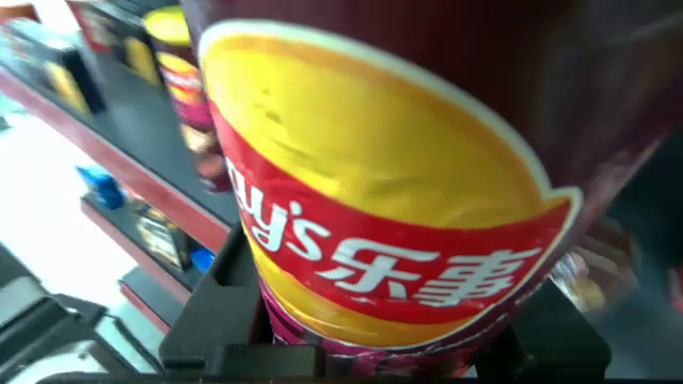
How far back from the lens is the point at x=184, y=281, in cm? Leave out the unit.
76.3

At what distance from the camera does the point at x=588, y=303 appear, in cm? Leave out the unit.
21.2

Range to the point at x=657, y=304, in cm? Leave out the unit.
34.5

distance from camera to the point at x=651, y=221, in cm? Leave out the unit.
38.0

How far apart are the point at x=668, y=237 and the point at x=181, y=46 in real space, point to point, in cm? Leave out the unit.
52.9

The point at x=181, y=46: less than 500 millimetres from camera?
yes

